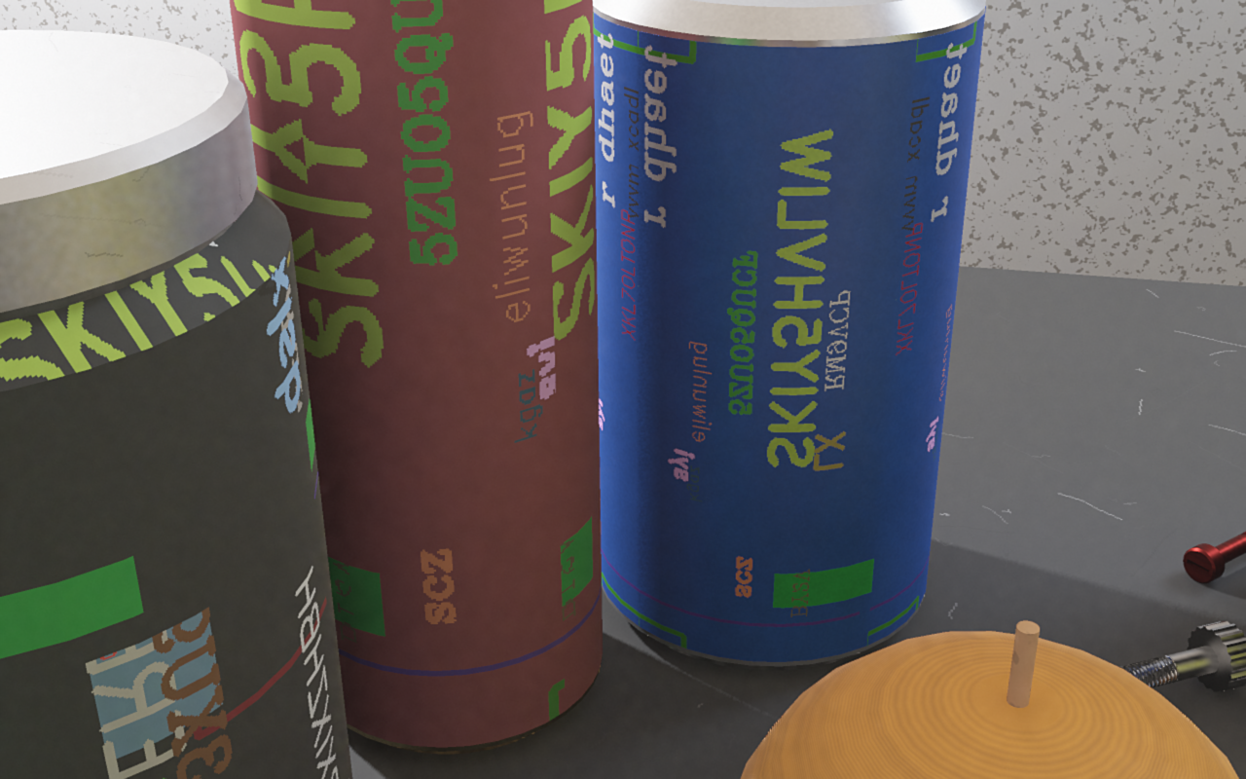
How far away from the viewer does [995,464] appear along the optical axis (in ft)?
1.120

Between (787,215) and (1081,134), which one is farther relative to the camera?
(1081,134)

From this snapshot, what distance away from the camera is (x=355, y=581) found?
0.235 m

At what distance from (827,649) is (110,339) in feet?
0.506

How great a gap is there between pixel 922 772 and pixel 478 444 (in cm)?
8.9

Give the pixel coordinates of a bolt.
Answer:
(1202, 660)

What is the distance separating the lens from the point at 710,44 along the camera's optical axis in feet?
0.720

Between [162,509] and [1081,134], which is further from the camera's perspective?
[1081,134]

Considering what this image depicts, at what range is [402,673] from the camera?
0.787ft

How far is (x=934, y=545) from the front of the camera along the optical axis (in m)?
0.310

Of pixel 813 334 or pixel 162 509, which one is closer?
pixel 162 509

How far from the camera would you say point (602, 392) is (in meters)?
0.268

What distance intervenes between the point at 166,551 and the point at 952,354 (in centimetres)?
27.1

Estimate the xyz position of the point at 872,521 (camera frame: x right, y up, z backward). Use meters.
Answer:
(0.044, -0.023, -0.258)

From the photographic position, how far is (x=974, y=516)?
32.1 cm

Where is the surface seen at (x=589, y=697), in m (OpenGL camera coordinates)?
(-0.006, -0.056, -0.265)

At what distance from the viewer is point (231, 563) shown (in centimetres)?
17.5

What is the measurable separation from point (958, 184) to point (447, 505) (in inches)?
3.90
